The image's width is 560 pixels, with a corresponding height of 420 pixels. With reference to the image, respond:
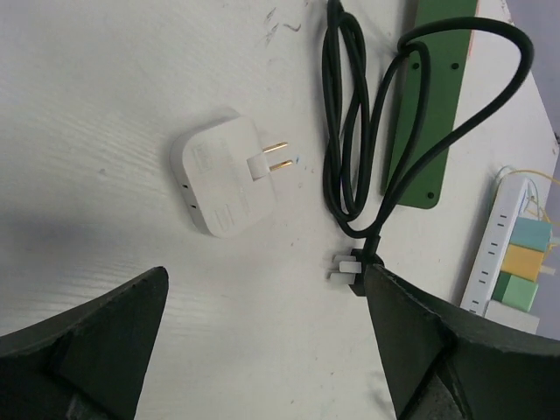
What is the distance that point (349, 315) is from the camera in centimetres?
32.3

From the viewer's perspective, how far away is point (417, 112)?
262 mm

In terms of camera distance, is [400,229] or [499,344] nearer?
[499,344]

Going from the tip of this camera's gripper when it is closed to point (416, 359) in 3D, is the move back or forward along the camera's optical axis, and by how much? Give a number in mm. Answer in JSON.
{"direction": "back", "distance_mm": 55}

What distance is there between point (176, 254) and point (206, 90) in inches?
3.82

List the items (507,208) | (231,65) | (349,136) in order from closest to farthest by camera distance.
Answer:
(231,65), (349,136), (507,208)

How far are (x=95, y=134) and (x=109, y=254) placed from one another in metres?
0.061

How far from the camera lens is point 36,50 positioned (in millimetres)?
145

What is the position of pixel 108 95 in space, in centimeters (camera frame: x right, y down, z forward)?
(-8.7, -5.7, 16.5)

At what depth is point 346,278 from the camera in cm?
29.3

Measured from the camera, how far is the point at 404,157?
26.7 cm

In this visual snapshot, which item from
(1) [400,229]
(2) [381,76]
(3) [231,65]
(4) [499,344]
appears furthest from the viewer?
(1) [400,229]

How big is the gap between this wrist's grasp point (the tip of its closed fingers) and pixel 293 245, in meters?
0.114

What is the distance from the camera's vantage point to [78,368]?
0.081m

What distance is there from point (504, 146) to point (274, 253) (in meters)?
0.476

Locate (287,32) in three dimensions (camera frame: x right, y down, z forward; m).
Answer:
(0.001, -0.122, 0.230)

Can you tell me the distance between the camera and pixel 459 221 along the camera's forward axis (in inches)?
18.11

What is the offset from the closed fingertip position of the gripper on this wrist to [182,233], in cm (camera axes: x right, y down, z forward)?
(-5.3, -1.2, 5.2)

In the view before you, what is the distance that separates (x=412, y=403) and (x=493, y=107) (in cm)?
20.2

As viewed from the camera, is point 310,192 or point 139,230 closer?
point 139,230

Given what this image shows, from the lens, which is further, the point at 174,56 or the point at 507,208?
the point at 507,208

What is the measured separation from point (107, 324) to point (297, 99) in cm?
19.6

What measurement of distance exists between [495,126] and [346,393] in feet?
1.406

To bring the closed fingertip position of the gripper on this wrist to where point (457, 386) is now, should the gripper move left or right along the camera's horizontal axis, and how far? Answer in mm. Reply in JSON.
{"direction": "right", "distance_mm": 45}

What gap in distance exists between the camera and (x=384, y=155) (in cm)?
32.5

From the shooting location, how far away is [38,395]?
0.224 ft

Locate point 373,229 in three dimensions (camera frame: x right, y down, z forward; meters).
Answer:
(0.070, 0.013, 0.272)
